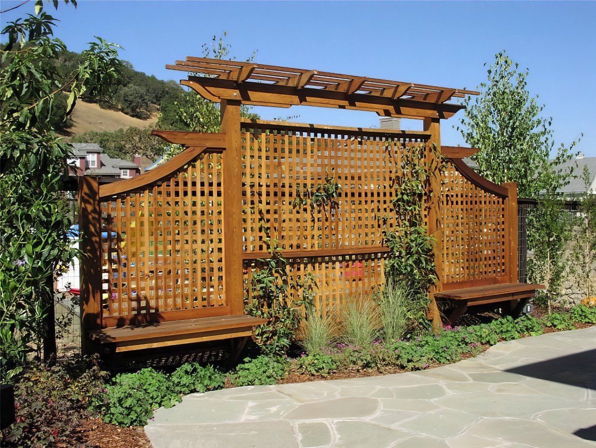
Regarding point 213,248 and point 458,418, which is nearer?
point 458,418

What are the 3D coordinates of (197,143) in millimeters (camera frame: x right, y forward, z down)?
(-978, 5258, -784)

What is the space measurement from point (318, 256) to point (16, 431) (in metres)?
3.55

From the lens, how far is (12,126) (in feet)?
12.6

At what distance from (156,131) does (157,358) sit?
2145 mm

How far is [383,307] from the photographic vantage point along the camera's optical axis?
20.0 feet

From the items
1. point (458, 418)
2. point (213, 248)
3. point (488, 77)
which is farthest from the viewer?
point (488, 77)

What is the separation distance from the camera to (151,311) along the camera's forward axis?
4992mm

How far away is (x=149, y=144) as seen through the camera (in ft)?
191

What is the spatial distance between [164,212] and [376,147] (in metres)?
2.68

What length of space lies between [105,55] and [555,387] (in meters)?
4.83

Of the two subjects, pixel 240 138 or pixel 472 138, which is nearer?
pixel 240 138

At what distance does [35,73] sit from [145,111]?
72611 mm

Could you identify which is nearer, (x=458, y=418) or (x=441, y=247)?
(x=458, y=418)

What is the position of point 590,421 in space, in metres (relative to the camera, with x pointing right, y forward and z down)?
(2.19, 4.04, 1.48)

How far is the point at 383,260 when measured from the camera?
21.2 feet

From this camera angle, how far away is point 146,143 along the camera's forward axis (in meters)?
58.2

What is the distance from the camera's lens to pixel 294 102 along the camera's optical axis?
229 inches

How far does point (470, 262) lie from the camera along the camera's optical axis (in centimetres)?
713

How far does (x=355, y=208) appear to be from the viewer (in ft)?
20.5

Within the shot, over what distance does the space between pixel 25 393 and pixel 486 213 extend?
5.95 metres

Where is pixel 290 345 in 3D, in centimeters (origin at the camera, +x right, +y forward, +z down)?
(-8, 581, 131)

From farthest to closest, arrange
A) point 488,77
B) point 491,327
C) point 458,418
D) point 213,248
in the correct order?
point 488,77, point 491,327, point 213,248, point 458,418
